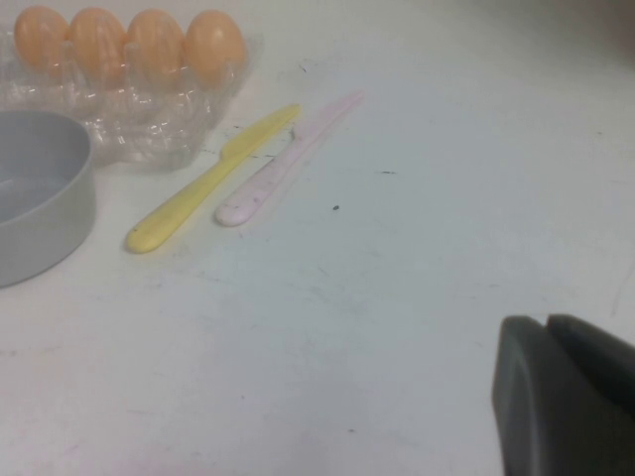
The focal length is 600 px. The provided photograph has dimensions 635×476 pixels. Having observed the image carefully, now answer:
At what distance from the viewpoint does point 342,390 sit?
0.842ft

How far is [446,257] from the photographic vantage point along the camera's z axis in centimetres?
31.2

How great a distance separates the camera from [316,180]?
1.217 feet

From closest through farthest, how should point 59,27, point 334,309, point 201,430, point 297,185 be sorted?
point 201,430 < point 334,309 < point 297,185 < point 59,27

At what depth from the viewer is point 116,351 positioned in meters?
0.282

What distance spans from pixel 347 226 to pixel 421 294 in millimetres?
64

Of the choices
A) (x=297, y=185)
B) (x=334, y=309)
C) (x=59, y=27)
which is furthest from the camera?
(x=59, y=27)

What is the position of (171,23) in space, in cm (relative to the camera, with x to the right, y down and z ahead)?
(-9.8, -15.7, 42.7)

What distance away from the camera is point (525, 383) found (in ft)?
0.318

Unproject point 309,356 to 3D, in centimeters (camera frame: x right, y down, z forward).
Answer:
(0.0, 5.1, 27.1)

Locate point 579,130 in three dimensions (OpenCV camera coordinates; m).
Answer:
(0.174, -0.074, 0.390)

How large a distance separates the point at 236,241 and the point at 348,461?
144 mm

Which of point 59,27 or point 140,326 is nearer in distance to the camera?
point 140,326

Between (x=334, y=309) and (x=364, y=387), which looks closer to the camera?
(x=364, y=387)

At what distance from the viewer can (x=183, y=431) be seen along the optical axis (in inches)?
9.73

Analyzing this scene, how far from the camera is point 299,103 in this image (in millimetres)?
444

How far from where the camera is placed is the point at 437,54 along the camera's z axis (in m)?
0.487

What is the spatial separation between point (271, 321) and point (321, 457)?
0.244ft

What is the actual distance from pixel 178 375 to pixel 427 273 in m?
0.132

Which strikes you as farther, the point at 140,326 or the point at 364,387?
the point at 140,326

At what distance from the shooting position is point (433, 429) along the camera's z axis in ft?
0.787

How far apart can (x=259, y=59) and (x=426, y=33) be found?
14.5cm

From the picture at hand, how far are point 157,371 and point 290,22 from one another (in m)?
0.391
